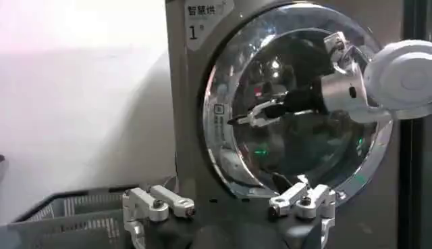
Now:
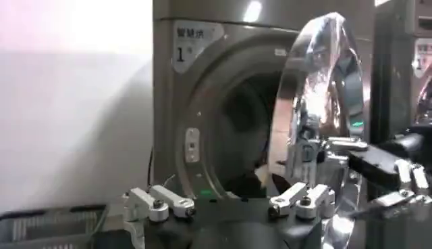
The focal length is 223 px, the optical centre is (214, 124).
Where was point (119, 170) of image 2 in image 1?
[148, 156]
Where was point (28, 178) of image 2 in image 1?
[71, 166]
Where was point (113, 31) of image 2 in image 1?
[131, 23]
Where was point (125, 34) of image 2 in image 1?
[143, 24]
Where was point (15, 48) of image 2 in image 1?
[48, 50]
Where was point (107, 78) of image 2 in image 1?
[130, 70]
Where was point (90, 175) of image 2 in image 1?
[123, 162]
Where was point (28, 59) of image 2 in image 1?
[60, 58]
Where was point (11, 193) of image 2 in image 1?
[60, 180]
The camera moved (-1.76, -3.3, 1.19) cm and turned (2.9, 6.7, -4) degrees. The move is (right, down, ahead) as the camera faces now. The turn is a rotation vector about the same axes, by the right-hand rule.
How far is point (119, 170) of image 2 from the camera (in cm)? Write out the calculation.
Same point in image 1: (148, 156)
Lens distortion: small
With the camera's turn undone = (148, 156) rotated by (-2.9, -6.7, 4) degrees = (115, 163)
Disparity in y = 163 - 170 = -7 px, too small to triangulate
Depth by eye ~ 110.1 cm
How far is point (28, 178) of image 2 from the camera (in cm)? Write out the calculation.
Same point in image 1: (71, 166)
Lens distortion: small
With the camera's turn undone = (71, 166) rotated by (-2.9, -6.7, 4) degrees = (26, 170)
Disparity in y = 170 - 178 = -8 px, too small to triangulate
Depth by eye ~ 103.3 cm
